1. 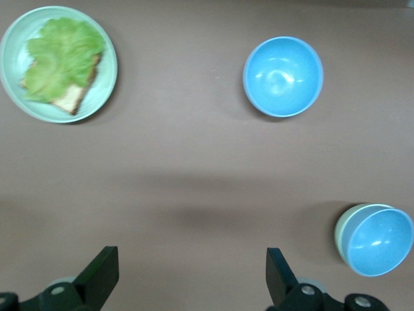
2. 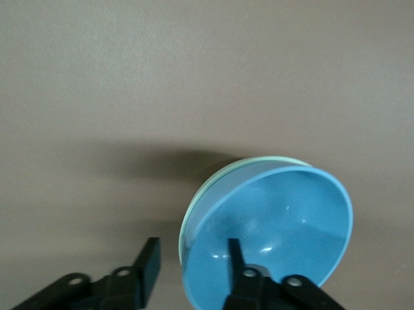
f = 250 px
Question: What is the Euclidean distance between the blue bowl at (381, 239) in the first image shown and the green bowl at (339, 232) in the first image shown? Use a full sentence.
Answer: The Euclidean distance from the blue bowl at (381, 239) in the first image shown to the green bowl at (339, 232) in the first image shown measures 4.2in.

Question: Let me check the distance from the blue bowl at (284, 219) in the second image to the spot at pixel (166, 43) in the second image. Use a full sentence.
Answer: In the real scene, the blue bowl at (284, 219) in the second image and the spot at pixel (166, 43) in the second image are separated by 7.1in, point to point.

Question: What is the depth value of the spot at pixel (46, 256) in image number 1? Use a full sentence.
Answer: The range from the camera to the spot at pixel (46, 256) in image number 1 is 19.4in.

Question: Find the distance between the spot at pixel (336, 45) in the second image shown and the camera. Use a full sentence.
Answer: In camera coordinates, the spot at pixel (336, 45) in the second image shown has a depth of 8.8in.

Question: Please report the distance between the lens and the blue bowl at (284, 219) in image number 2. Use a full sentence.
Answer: The camera depth at the blue bowl at (284, 219) in image number 2 is 8.7in.

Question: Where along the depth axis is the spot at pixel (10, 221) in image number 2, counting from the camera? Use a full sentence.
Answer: The camera sees the spot at pixel (10, 221) in image number 2 at a depth of 8.2in.

